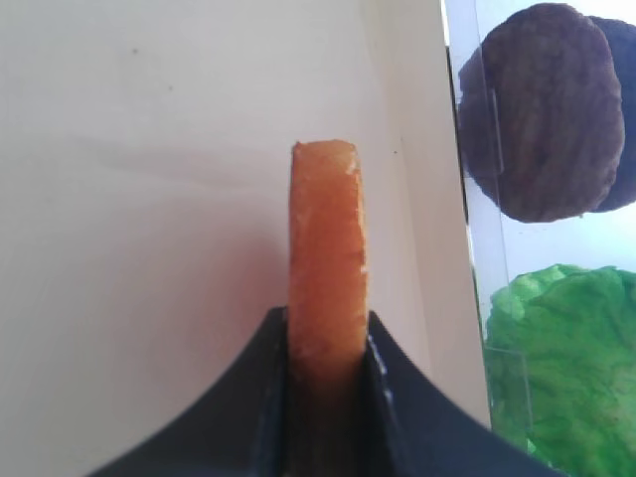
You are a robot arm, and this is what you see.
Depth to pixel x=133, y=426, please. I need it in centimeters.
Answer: 14.6
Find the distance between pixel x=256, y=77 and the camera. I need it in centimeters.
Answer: 17.3
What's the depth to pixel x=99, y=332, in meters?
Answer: 0.141
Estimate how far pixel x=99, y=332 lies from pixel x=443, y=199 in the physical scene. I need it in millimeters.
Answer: 145
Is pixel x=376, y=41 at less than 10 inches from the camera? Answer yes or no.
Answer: Yes
